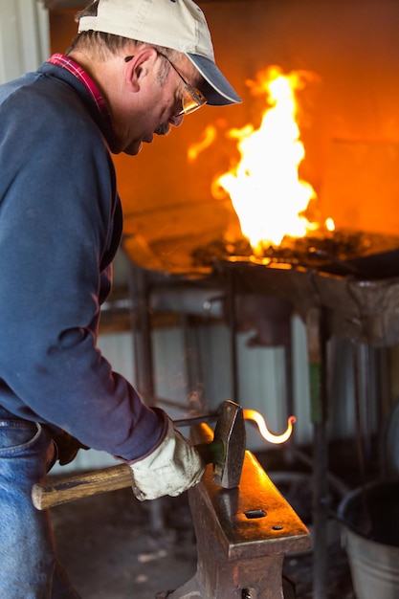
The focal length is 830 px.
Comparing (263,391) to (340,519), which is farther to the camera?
(263,391)

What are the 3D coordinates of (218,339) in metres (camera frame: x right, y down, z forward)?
(0.09, 0.20, 4.10)

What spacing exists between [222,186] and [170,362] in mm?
917

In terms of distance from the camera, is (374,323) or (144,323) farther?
(144,323)

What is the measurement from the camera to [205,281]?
3.30 m

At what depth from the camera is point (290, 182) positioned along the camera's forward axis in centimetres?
406

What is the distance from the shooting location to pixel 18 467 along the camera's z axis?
1.71m

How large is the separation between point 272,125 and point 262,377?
1.25 meters

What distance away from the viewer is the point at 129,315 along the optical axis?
3.86 metres

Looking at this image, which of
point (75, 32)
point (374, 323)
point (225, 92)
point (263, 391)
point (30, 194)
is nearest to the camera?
point (30, 194)

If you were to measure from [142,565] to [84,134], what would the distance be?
2244 mm

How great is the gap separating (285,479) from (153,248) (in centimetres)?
121

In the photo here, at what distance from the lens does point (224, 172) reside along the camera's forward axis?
4.18 m

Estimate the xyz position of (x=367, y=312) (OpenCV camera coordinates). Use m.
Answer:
(0.53, 0.04, 2.57)

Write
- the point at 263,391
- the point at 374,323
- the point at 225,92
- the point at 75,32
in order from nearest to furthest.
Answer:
the point at 225,92 < the point at 374,323 < the point at 75,32 < the point at 263,391

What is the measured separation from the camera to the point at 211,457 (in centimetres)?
178

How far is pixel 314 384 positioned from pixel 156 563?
3.44 ft

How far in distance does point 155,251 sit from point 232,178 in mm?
628

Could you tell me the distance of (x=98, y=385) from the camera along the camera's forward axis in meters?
1.49

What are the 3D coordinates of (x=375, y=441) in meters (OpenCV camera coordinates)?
(0.90, 0.72, 4.20)

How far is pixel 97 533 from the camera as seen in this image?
3535 millimetres

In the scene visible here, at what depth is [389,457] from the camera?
129 inches

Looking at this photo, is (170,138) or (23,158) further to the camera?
(170,138)
